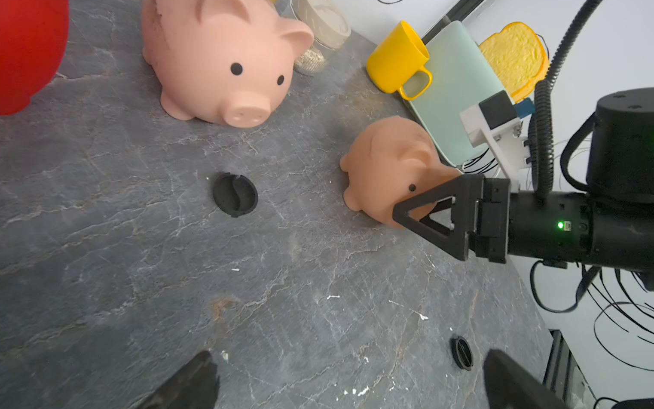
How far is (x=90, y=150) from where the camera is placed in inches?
7.67

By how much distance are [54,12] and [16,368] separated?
0.496 ft

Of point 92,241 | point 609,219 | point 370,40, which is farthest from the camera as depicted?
point 370,40

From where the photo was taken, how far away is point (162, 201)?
0.684 feet

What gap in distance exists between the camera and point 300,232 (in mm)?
274

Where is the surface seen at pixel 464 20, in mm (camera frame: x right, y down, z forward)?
(357, -444, 701)

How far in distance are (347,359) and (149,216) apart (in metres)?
0.182

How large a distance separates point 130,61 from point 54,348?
19.5 cm

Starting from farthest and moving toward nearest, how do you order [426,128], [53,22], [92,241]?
[426,128], [92,241], [53,22]

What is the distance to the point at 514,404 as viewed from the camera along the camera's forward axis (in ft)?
0.252

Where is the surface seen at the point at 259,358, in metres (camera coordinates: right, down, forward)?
(-0.045, 0.097, 0.203)

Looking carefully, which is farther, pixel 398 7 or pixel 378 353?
pixel 398 7

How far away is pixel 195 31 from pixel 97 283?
0.488 feet

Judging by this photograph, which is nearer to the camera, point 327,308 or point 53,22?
point 53,22

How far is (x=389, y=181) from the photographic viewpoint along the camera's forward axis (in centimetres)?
28.2

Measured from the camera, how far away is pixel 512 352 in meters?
0.434

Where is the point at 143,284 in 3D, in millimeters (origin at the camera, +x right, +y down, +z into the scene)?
(-107, 44, 181)

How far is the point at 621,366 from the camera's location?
21.41 inches

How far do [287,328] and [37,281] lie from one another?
0.470 ft

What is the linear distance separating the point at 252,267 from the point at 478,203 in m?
0.190

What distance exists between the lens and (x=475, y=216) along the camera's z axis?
22.6cm

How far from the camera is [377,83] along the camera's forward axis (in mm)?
537

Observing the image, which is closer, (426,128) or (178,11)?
(178,11)
